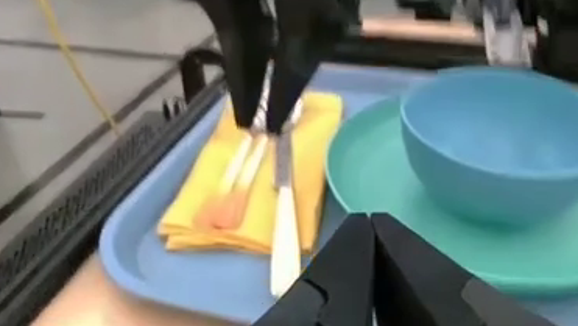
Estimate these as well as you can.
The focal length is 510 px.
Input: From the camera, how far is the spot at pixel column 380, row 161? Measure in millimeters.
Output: 426
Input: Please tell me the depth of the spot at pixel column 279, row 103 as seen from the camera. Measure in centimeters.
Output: 27.1
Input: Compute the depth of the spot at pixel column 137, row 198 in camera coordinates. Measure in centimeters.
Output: 38.6
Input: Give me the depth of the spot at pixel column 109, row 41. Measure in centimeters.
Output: 301.6
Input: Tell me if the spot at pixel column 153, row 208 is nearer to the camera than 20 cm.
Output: no
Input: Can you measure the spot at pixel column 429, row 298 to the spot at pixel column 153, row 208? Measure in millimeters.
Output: 350
